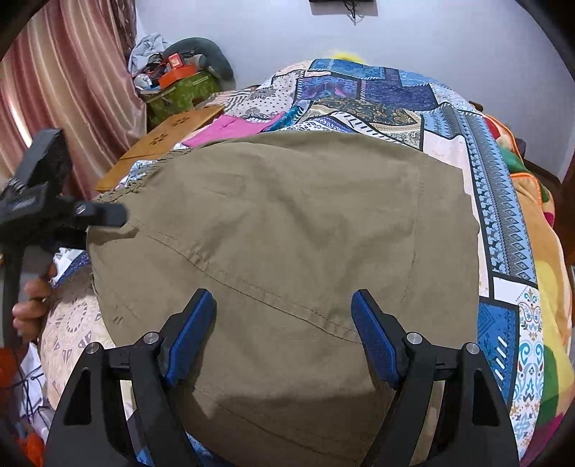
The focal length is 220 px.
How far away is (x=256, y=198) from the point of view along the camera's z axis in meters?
0.172

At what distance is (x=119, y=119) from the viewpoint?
1143mm

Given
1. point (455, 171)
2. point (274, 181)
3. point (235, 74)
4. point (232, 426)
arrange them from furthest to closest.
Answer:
point (235, 74), point (455, 171), point (274, 181), point (232, 426)

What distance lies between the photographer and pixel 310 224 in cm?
15.3

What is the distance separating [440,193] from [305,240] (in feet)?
0.499

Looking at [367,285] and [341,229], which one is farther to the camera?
[341,229]

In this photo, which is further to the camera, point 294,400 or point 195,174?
point 195,174

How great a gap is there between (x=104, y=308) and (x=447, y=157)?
17.39 inches

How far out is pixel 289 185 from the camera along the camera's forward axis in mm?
177

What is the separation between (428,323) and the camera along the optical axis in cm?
10.4

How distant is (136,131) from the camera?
4.143ft

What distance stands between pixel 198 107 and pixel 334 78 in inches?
27.43

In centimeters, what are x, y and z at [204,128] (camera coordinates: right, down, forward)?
(-20.4, -29.3, 52.0)

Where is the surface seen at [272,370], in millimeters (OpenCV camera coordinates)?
(-4, 65, 94)

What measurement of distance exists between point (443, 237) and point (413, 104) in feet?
1.441

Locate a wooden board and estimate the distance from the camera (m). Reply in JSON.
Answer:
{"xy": [165, 139], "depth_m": 0.619}

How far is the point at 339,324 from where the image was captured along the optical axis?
0.110 meters

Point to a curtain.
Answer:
[71, 89]

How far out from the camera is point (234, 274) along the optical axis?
13.4 centimetres
